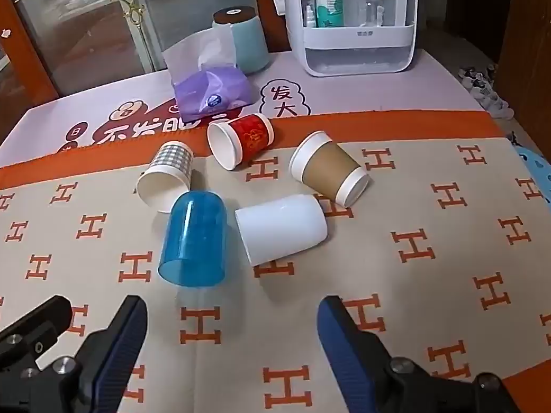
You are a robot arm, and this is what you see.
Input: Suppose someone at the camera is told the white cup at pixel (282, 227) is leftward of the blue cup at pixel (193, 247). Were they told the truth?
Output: no
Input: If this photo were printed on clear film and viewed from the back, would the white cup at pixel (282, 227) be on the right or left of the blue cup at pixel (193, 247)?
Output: left
